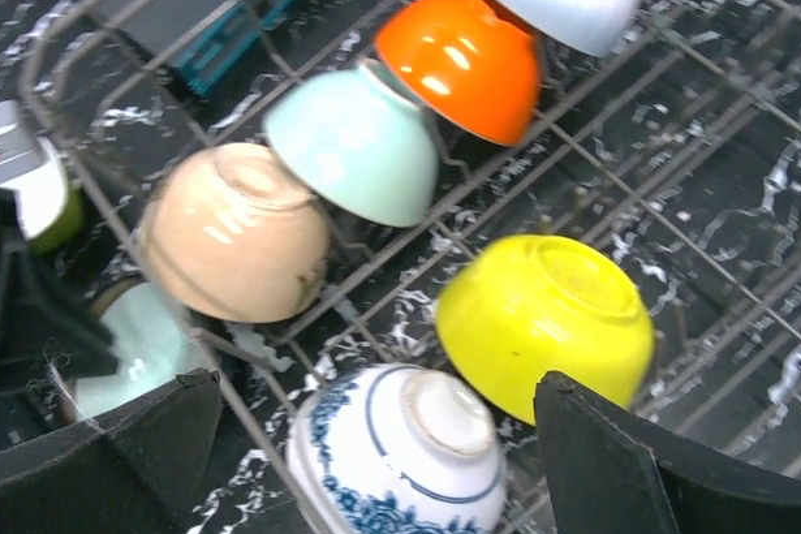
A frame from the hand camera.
- Checking alignment with the dish rack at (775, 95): does the arm go left or right?
- right
- How far is the white bowl at (395, 460) in front of your fingers, counting only the gripper's forward direction?
- approx. 2.6 centimeters
- how far is the orange bowl at (452, 43) in front of gripper along the direction its pointing
- approx. 25.4 centimeters
- Need depth of the dish rack from the camera.
- approx. 41.6 centimeters
